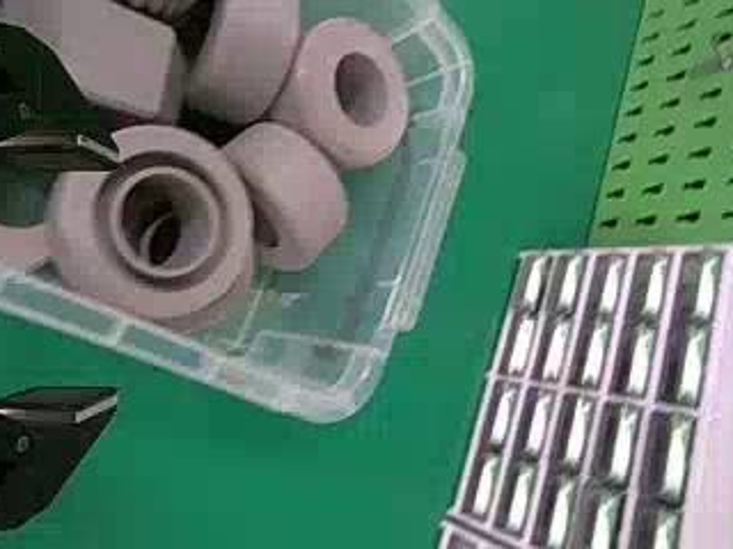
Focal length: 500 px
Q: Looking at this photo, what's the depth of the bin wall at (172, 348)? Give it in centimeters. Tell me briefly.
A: 21.6 centimeters or so.
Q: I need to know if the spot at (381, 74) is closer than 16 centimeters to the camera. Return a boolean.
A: False
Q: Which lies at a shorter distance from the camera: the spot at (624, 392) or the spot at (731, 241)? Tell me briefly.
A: The closer one is the spot at (624, 392).
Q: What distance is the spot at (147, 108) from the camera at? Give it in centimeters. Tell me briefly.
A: Around 25.1 centimeters.
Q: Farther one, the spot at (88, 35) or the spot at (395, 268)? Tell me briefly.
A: Probably the spot at (395, 268).
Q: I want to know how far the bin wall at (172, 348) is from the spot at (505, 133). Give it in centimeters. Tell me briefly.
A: Best guess: 52.6 centimeters.
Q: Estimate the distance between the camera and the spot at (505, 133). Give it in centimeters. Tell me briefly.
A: Somewhere near 62.5 centimeters.
